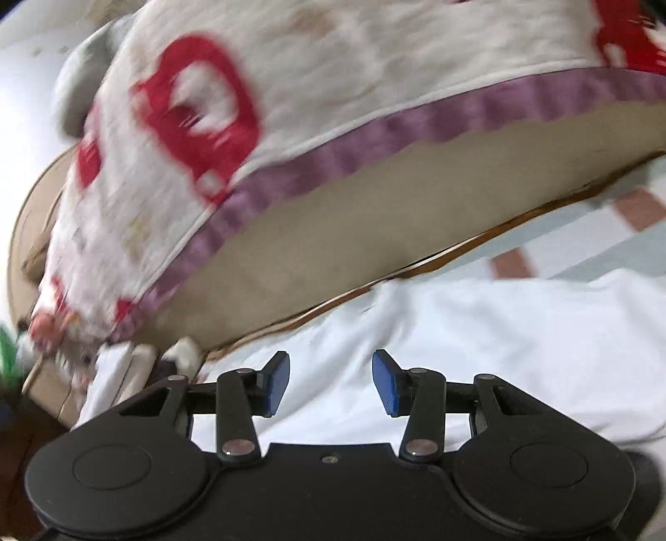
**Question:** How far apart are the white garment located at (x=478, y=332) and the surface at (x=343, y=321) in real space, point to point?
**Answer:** ~0.185 metres

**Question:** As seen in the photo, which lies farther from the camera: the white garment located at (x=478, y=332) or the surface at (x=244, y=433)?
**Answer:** the white garment located at (x=478, y=332)

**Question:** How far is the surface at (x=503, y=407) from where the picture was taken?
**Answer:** ~0.075 metres

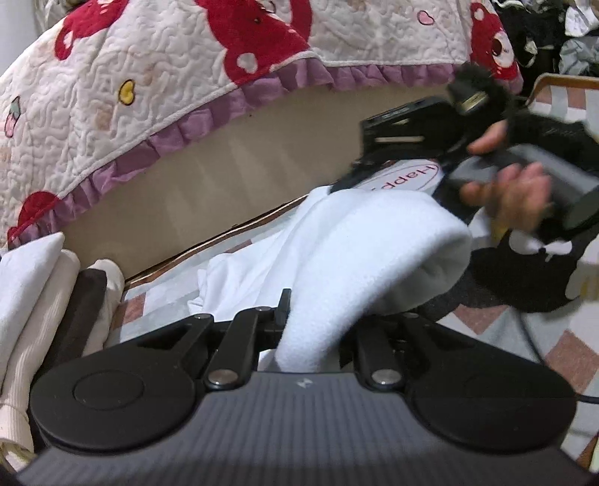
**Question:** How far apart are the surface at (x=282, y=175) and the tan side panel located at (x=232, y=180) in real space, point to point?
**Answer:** ~0.090 metres

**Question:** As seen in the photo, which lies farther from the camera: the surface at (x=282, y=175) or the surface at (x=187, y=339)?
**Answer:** the surface at (x=282, y=175)

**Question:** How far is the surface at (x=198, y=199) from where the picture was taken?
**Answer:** ~0.466 metres

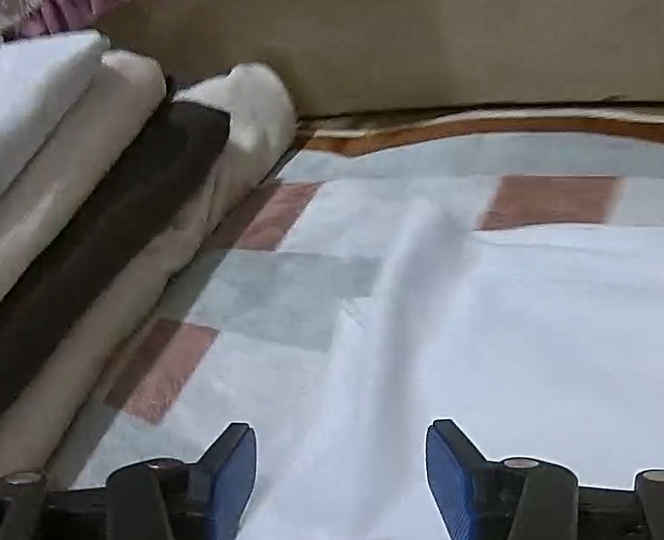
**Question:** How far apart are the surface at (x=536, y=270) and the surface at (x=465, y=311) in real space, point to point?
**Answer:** ~0.038 metres

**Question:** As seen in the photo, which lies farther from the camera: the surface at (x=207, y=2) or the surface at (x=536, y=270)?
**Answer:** the surface at (x=207, y=2)

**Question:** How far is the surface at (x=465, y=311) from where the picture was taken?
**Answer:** ~0.292 metres

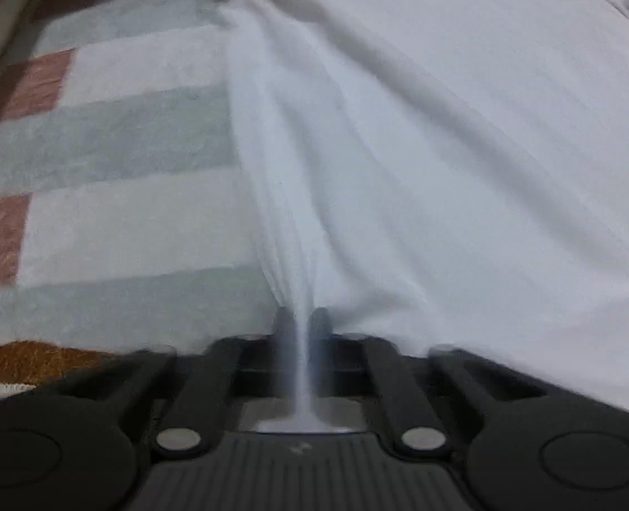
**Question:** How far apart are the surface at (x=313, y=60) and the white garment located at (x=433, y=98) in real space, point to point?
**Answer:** ~0.071 metres

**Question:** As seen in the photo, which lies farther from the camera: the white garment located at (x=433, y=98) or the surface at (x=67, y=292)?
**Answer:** the white garment located at (x=433, y=98)

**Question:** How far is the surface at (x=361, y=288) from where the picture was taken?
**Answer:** ~0.164 metres

